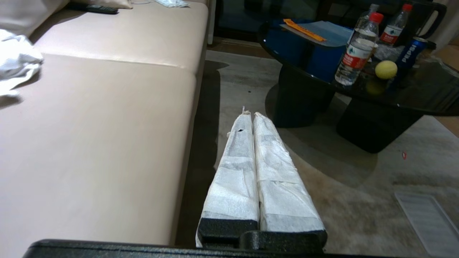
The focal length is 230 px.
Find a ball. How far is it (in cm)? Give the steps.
Position in the image: (386, 69)
Endpoints: (386, 60), (386, 79)
Size in the image = 79 - 60 = 19 px
Real size ≈ 6.8 cm
Distance = focal length * real size / size in the image = 230 * 6.8 / 19 = 82.3 cm
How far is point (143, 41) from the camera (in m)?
0.80
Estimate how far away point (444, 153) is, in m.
1.30
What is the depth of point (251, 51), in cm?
203.4
